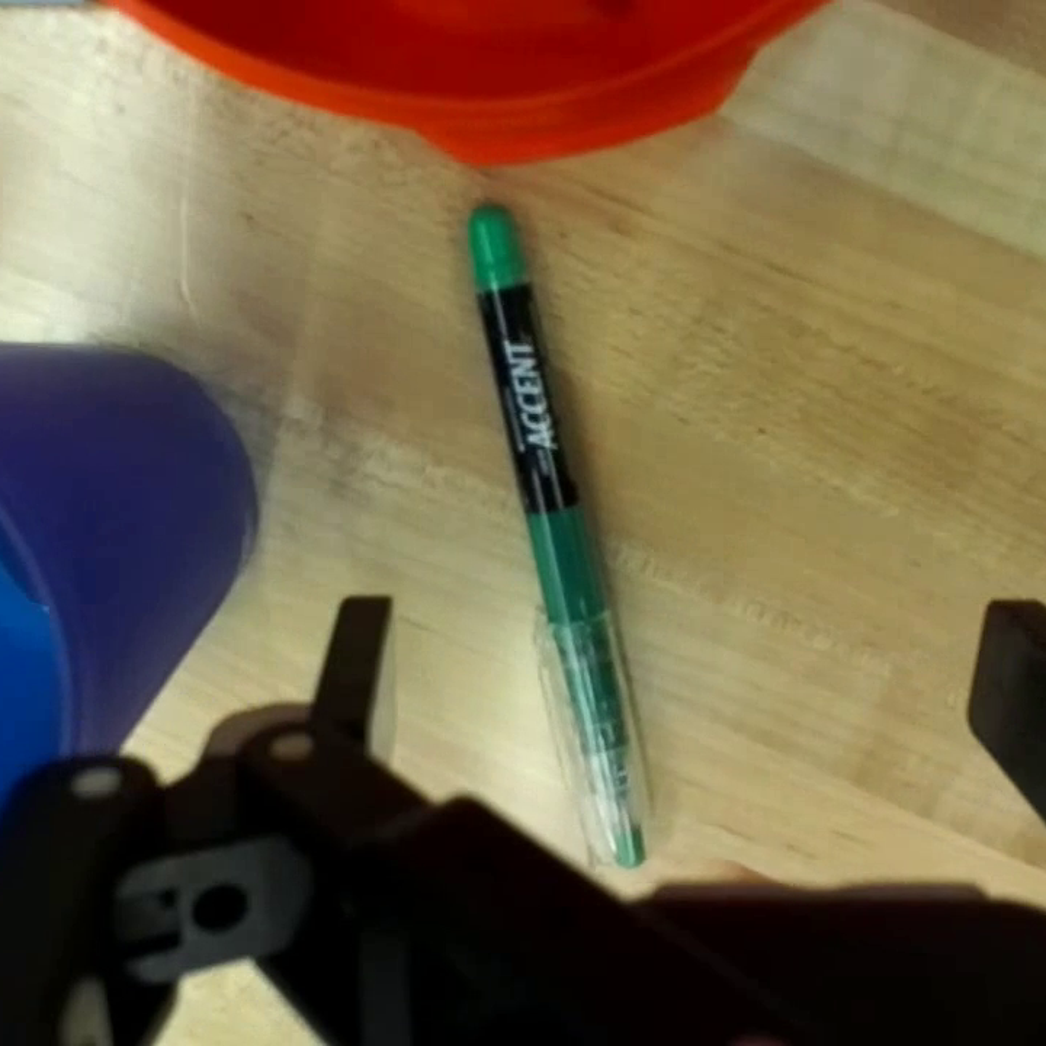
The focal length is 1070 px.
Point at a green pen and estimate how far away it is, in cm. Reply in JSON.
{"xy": [539, 422], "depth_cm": 19.4}
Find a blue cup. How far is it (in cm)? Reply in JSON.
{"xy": [143, 449], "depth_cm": 16.8}
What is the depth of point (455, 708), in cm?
22.4
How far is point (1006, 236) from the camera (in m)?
0.188
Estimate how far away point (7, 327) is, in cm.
21.6
